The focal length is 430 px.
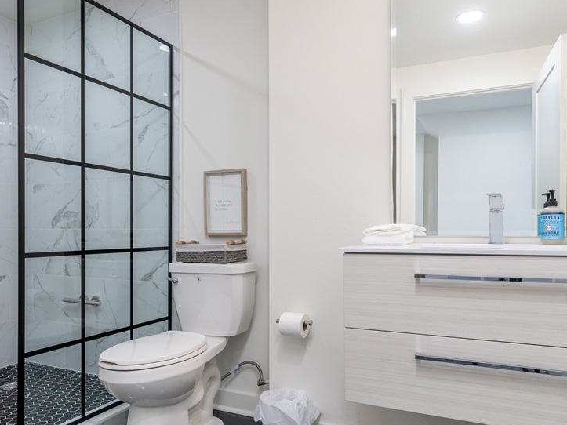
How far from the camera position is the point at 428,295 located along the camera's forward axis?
1.41 metres

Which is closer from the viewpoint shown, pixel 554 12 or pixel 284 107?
pixel 554 12

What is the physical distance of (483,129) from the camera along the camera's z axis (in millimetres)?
1731

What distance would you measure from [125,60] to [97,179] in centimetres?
65

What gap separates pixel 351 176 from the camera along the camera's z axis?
6.24 feet

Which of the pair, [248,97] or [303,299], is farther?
[248,97]

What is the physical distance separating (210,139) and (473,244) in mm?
1472

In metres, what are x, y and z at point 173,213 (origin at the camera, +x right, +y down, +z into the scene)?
(-0.64, 0.01, 2.49)

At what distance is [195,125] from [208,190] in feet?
1.27

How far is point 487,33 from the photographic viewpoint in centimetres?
173

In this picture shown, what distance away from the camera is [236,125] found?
2.36 m

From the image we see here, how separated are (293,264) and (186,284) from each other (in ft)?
1.87

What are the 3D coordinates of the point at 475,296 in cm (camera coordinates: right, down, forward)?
(60, 27, 135)

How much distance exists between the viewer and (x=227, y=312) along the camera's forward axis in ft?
6.84

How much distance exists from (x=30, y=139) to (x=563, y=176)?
207 centimetres

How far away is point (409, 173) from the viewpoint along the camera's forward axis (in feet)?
5.92

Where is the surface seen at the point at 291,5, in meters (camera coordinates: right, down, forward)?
(0.03, -0.97, 2.06)

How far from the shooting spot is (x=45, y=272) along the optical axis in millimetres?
1775

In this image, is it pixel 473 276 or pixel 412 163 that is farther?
pixel 412 163

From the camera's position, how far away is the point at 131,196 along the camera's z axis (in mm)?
2211

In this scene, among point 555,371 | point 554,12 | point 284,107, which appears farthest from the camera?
point 284,107

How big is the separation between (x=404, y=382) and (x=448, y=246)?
48 cm

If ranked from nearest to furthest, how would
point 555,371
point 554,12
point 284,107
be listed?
point 555,371 < point 554,12 < point 284,107
